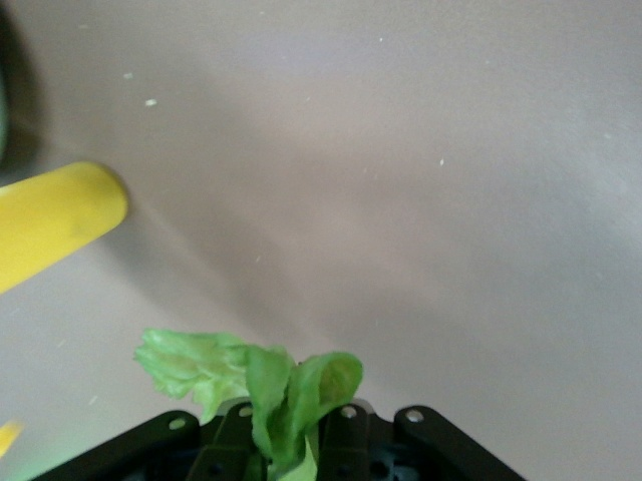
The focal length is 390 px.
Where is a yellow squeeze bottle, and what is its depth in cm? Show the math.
Pixel: (54, 210)
Edge pixels: (26, 179), (69, 253)
Size in the image = √((69 - 26)² + (253 - 179)²) = 86 px
Actual size ≈ 4.4 cm
Depth = focal length × actual size / size in the image = 390 × 4.4 / 86 = 20.0 cm
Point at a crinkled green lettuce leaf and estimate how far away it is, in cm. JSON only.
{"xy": [215, 366], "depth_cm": 15.6}
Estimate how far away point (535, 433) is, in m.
0.280
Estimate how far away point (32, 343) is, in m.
0.342
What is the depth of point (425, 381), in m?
0.277
